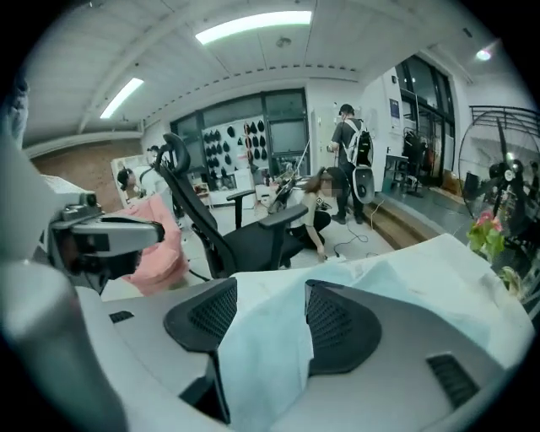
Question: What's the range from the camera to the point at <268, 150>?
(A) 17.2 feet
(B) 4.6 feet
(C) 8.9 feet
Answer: C

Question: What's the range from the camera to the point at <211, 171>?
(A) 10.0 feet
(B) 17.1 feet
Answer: A

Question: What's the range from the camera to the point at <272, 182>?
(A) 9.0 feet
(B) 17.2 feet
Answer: A

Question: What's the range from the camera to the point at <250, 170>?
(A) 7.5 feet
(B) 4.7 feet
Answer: A

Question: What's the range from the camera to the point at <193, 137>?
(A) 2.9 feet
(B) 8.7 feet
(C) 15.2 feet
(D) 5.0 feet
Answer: B

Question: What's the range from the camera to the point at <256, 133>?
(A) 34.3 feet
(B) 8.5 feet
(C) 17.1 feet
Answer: B

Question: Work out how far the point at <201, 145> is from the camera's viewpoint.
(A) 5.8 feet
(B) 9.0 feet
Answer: B

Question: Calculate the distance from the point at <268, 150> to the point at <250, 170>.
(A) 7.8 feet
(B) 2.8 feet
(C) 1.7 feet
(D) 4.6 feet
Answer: B

